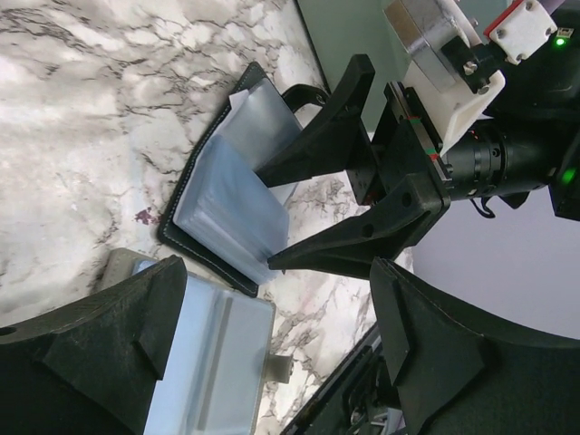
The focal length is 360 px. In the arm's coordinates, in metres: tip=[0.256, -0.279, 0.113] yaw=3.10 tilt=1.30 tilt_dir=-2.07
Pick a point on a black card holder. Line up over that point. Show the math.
Black card holder: at (301, 95)
Where the gripper would land: (132, 270)
Error right in the image: about 0.131 m
Error up in the image: about 0.160 m
Image right, in the arm's axes = (cos(yaw), sin(yaw)) = (cos(3.10), sin(3.10)) = (-0.999, 0.042)
Image up, in the arm's axes = (-sin(yaw), cos(yaw)) = (-0.042, -0.999)
Move = error right * image right + error up * image up = 0.131 * (-0.999, 0.042) + 0.160 * (-0.042, -0.999) = (-0.138, -0.154) m
New position = tip + move = (0.256, -0.279) + (-0.138, -0.154) = (0.118, -0.433) m
Distance to move = sqrt((-0.138)^2 + (-0.154)^2) = 0.207 m
Lined up before moving (within 0.02 m)? 0.207 >= 0.02, so no
